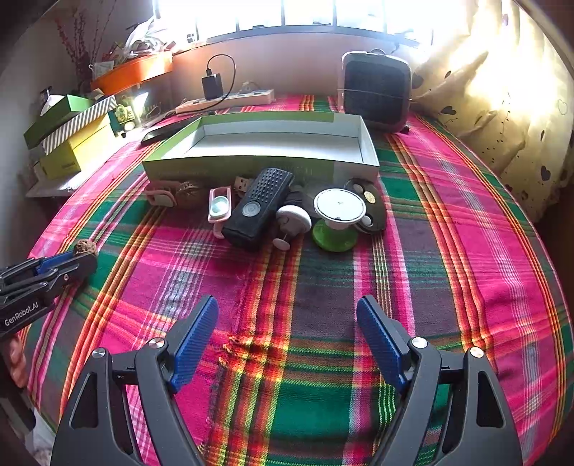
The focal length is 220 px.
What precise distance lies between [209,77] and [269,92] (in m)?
0.16

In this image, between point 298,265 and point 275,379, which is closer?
point 275,379

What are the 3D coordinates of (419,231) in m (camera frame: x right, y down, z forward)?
(0.111, -0.007, 0.159)

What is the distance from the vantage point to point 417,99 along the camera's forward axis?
0.40 meters

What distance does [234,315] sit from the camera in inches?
4.82

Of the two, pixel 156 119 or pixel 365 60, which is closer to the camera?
pixel 365 60

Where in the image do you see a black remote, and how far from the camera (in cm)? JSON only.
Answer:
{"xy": [260, 207], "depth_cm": 14.8}

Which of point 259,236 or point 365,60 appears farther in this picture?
point 365,60

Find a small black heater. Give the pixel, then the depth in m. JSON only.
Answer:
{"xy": [375, 93], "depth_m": 0.257}

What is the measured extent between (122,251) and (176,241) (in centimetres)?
6.0

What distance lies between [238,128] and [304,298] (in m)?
0.27

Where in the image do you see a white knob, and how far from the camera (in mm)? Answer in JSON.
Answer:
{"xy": [292, 223], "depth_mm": 148}

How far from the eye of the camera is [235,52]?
17.90 inches

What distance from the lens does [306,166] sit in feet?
0.56

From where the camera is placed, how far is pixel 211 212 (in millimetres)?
152

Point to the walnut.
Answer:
[85, 248]

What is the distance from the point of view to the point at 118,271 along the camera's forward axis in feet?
0.48

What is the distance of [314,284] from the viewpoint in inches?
5.29

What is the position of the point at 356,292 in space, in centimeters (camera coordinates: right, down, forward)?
(4.4, 3.2, 12.9)

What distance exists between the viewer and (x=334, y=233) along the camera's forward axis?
148 millimetres

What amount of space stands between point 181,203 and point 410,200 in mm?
211

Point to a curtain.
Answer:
(502, 107)

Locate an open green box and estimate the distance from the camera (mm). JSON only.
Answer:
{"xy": [258, 167], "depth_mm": 180}
